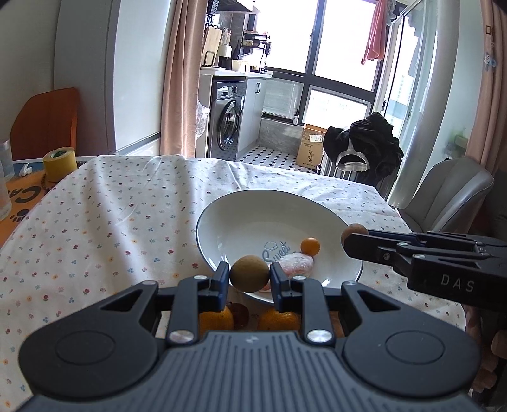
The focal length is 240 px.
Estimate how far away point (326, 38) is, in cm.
201.5
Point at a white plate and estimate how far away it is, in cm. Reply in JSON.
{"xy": [221, 215], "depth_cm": 31.1}
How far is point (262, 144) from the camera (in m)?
2.869
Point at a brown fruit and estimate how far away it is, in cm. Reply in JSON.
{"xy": [249, 273], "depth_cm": 14.0}
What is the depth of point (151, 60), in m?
0.852
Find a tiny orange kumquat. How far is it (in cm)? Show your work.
Location: (310, 246)
Edge pixels: (300, 242), (319, 250)
Span in pixels = sqrt((319 - 300)^2 + (250 - 242)^2) = 21 px
Physical span ≈ 2.7 cm
Distance = focal length * physical span / span in pixels = 240 * 2.7 / 21 = 30.9 cm
